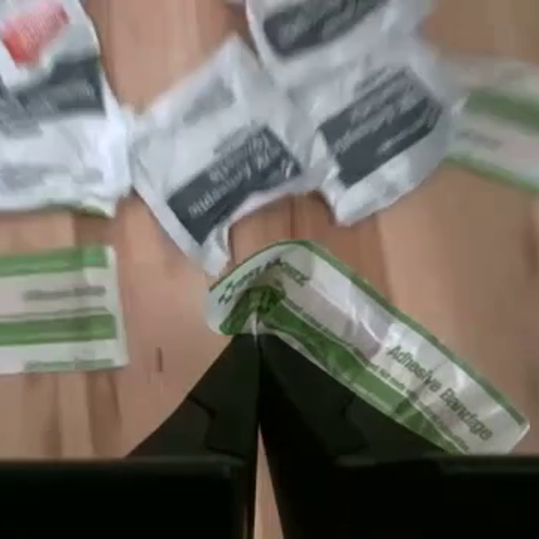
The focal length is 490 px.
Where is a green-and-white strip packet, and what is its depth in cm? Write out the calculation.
Pixel: (291, 297)
Edge pixels: (233, 271), (528, 424)
Size in the image = √((528 − 233)² + (424 − 271)²) = 332 px
Physical size ≈ 7.1 cm
Distance = focal length × physical size ÷ size in the image = 490 × 7.1 ÷ 332 = 10.5 cm
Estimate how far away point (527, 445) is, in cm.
12.6
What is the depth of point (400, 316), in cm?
10.5
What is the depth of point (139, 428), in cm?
13.2
